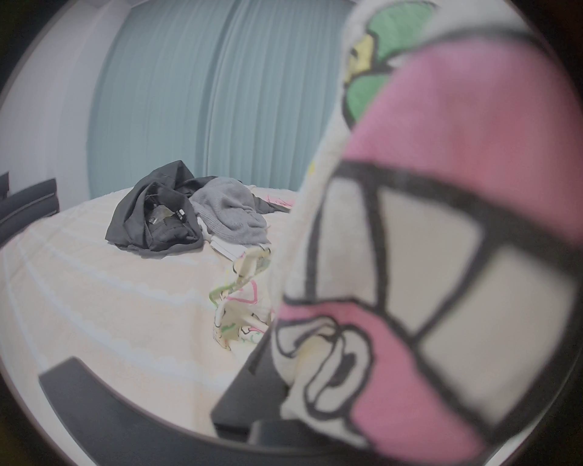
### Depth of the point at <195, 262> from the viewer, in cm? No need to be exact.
21

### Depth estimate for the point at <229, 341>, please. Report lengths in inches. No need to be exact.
4

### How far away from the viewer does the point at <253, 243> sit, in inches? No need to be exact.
10

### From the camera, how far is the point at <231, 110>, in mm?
1076

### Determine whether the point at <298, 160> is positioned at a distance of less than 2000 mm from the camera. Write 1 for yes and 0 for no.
1

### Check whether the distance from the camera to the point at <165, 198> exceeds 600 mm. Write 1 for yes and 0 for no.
0

